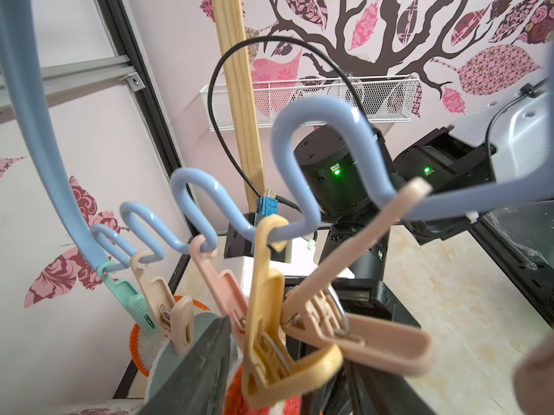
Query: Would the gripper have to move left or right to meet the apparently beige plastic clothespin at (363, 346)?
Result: right
